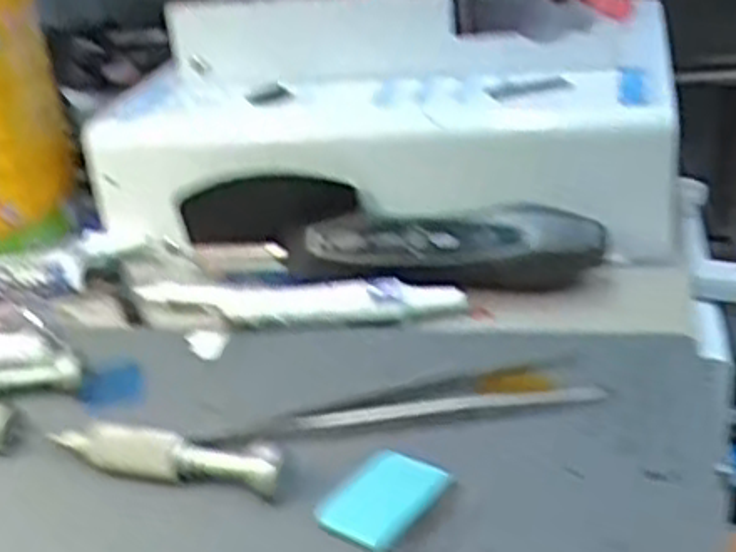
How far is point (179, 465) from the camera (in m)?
0.337
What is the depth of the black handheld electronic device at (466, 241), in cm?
44.7
